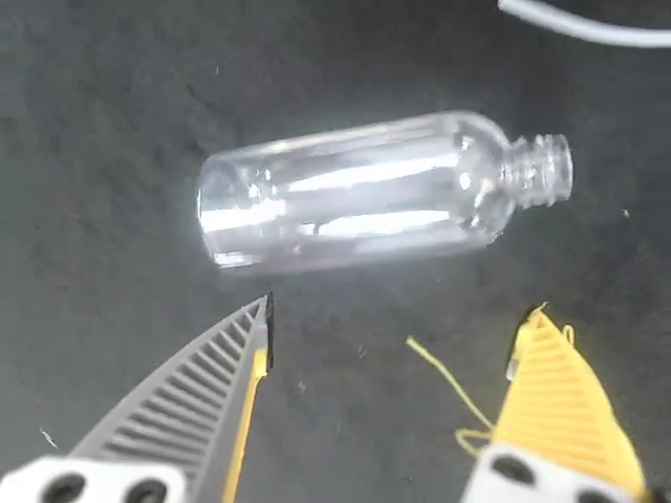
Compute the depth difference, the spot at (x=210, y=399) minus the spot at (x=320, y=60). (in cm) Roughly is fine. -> Close to -8 centimetres.
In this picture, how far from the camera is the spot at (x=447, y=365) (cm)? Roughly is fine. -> The spot at (x=447, y=365) sits about 20 centimetres away.
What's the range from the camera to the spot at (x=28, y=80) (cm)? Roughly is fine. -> I'd estimate 21 centimetres.
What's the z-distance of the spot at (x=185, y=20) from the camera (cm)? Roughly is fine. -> Approximately 18 centimetres.
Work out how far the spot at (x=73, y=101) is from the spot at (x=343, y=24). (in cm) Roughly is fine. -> About 12 centimetres, straight-line.
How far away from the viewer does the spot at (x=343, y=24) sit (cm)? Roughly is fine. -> Roughly 17 centimetres from the viewpoint.
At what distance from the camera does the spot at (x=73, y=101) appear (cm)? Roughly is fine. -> 21 centimetres or so.
